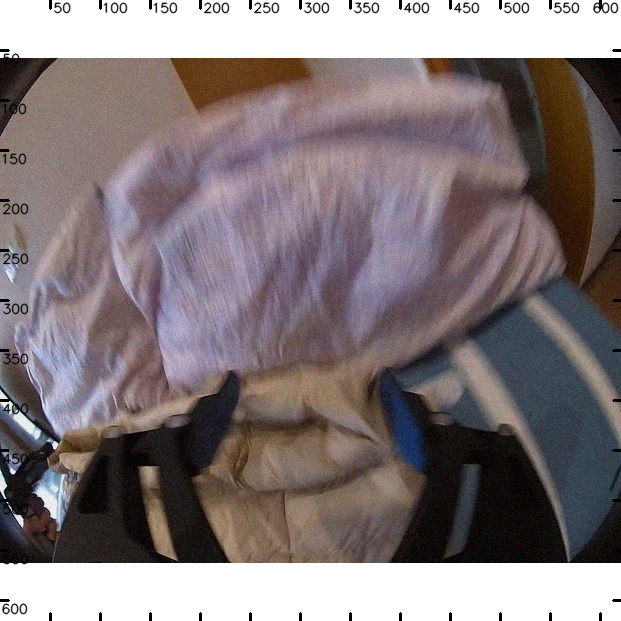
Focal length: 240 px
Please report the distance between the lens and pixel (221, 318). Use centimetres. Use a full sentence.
The z-distance from the camera to pixel (221, 318) is 21.4 cm.
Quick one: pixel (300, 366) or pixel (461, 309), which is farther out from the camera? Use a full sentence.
Of pixel (461, 309) and pixel (300, 366), the camera is farther from pixel (300, 366).
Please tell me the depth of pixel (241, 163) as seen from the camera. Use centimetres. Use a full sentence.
The camera depth at pixel (241, 163) is 17.4 cm.
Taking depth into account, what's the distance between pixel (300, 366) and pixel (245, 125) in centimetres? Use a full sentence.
The segment joining pixel (300, 366) and pixel (245, 125) has a length of 24.0 cm.
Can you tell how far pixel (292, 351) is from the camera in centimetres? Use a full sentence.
From where the picture was taken, pixel (292, 351) is about 22.7 cm away.
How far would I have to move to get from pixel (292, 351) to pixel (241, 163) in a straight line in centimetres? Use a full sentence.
Measured in 3D, the distance from pixel (292, 351) to pixel (241, 163) is 18.0 cm.
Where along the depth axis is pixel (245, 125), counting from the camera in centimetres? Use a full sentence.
The depth of pixel (245, 125) is 16.3 cm.
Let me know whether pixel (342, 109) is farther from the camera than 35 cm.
no
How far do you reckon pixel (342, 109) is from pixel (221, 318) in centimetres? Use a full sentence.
The Euclidean distance from pixel (342, 109) to pixel (221, 318) measures 22.3 cm.
